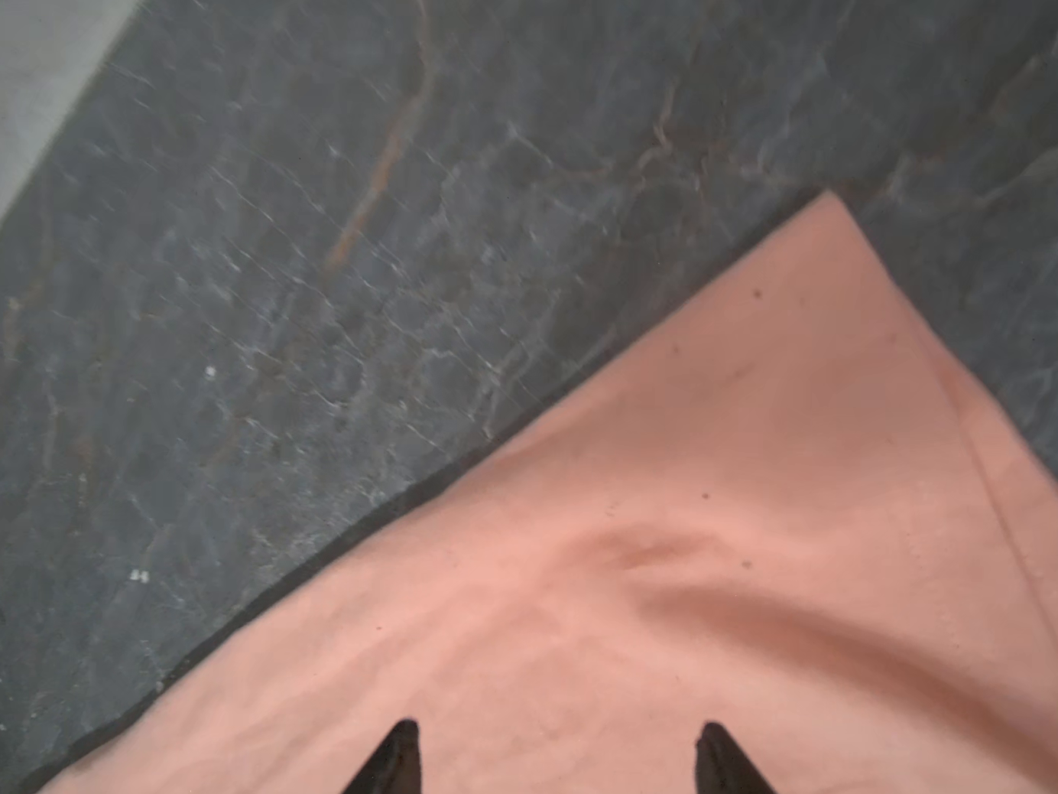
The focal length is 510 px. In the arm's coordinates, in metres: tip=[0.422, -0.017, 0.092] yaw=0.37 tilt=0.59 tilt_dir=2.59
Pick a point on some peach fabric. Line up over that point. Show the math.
Peach fabric: pixel (777, 541)
Spot straight below the gripper: (642, 614)
Error right in the image ≈ 0.041 m
Error up in the image ≈ 0.025 m
Image right, in the arm's axes = (cos(yaw), sin(yaw)) = (cos(0.37), sin(0.37)) = (0.932, 0.362)
Image up, in the arm's axes = (-sin(yaw), cos(yaw)) = (-0.362, 0.932)
Move = error right × image right + error up × image up = 0.041 × (0.932, 0.362) + 0.025 × (-0.362, 0.932) = (0.029, 0.038) m
Goal = tip + move = (0.422, -0.017) + (0.029, 0.038) = (0.451, 0.021) m
Distance to move = √(0.029² + 0.038²) = 0.048 m
Lined up already (within 0.02 m)? 0.048 ≥ 0.02, so no
